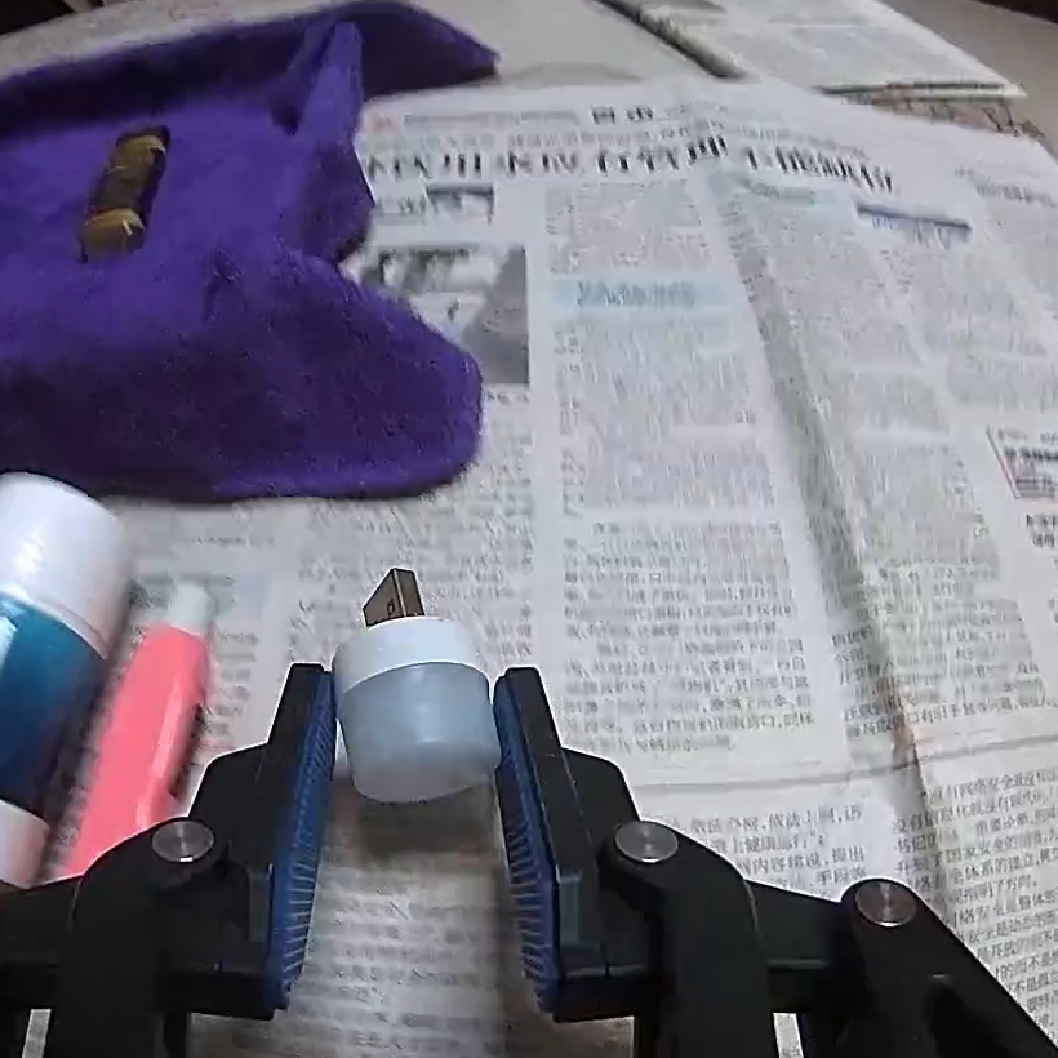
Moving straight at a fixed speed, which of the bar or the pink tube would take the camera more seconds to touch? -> The bar.
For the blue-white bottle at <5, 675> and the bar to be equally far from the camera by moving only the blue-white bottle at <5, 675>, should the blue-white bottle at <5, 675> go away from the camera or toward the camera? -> Away from the camera.
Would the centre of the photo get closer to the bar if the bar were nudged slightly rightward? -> Yes.
